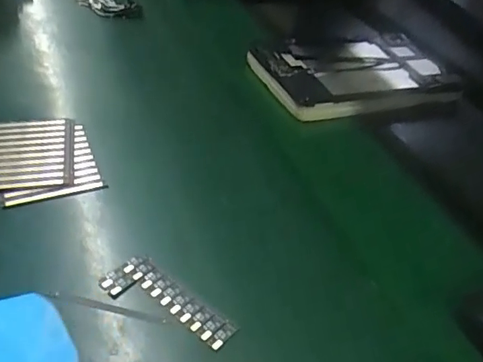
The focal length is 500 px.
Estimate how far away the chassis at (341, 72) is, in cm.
67.2
